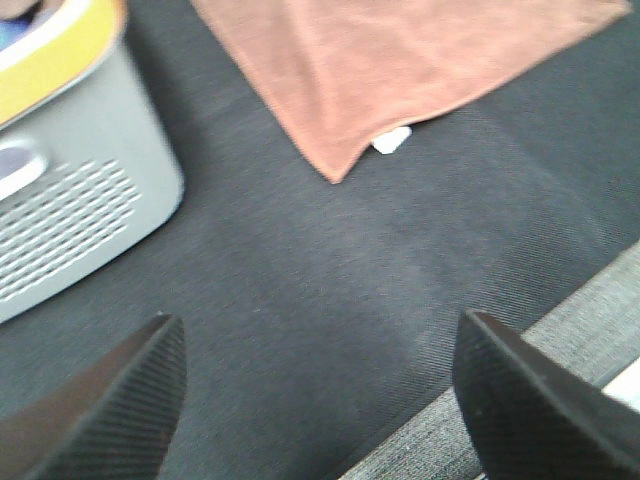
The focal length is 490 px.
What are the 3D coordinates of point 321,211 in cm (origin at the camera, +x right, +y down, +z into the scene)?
(0.3, -0.5, 38.4)

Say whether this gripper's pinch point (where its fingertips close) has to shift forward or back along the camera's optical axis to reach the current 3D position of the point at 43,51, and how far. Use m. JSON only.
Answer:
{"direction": "forward", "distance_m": 0.095}

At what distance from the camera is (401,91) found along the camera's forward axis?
1.420ft

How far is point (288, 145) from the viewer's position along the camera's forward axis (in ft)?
1.365

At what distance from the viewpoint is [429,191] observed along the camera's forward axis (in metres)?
0.386

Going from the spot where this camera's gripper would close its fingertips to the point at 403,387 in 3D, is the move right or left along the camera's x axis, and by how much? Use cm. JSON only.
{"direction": "right", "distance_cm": 5.5}

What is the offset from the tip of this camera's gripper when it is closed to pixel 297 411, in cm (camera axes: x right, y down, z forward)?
(-1.3, 9.2, 19.6)

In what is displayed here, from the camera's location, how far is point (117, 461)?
0.084 metres

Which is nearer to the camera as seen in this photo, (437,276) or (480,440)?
(480,440)

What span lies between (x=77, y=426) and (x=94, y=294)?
321 mm

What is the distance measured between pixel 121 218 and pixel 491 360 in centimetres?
29.7

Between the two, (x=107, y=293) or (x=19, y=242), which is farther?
(x=107, y=293)

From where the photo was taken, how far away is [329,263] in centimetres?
36.3

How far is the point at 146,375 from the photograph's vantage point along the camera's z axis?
0.096 m

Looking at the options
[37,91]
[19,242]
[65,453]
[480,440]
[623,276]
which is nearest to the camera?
[65,453]

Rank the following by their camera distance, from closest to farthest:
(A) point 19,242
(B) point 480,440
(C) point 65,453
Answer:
(C) point 65,453
(B) point 480,440
(A) point 19,242

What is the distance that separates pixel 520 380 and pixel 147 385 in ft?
0.228

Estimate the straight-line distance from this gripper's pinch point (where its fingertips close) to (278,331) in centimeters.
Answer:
22.7

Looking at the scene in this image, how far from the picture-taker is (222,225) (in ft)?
1.260

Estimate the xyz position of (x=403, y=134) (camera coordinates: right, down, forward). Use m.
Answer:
(0.071, -0.070, 0.413)

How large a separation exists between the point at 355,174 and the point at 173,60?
0.709ft

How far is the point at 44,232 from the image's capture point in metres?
0.305

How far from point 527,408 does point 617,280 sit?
30.8cm

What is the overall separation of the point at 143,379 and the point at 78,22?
0.190m

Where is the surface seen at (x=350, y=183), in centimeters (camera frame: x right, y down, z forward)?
(2.6, -2.8, 39.4)

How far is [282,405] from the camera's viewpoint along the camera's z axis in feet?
1.045

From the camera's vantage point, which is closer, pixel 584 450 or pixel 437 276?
pixel 584 450
